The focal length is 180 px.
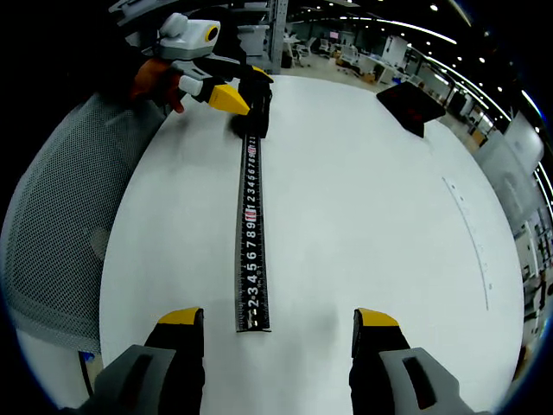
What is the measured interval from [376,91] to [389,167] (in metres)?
3.662

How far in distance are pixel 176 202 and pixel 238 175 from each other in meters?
0.078

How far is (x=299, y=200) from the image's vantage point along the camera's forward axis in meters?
0.196

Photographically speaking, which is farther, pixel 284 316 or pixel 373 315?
pixel 284 316

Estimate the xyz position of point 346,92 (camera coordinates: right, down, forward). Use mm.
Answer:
(188, -354, 393)

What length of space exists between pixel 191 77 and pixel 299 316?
0.259 meters

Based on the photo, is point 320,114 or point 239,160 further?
point 320,114

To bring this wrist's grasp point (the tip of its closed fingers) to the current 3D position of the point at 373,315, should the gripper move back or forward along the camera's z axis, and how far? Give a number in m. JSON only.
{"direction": "back", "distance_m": 0.049}

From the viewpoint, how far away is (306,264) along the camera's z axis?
162 millimetres

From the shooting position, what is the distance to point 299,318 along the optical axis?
0.451ft

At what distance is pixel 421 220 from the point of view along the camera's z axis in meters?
0.199

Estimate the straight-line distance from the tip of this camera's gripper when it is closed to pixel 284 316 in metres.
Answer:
0.021

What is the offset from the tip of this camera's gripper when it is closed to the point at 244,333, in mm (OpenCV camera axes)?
(-32, 30, 2)

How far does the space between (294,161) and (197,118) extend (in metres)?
0.211

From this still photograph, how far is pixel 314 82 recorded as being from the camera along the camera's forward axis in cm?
41.6

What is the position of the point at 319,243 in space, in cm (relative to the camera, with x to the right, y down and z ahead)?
(4.0, 2.2, 17.3)

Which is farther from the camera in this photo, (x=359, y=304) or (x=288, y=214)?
(x=288, y=214)

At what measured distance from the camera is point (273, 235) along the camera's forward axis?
0.173 meters

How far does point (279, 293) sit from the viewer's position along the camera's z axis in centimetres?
14.7

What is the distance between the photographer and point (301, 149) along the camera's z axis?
9.46 inches

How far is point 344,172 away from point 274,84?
34.3cm

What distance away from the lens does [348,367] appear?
0.115 meters

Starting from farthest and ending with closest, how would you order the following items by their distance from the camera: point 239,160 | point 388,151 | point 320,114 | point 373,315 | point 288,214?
point 320,114 → point 388,151 → point 239,160 → point 288,214 → point 373,315

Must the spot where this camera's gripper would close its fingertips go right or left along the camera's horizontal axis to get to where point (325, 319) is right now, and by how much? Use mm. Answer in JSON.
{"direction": "right", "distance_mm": 36}

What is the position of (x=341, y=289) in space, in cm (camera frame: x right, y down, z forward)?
(5.8, 6.3, 15.2)

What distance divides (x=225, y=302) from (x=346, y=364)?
0.399ft

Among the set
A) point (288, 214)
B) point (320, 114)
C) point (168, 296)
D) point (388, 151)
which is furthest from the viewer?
point (320, 114)
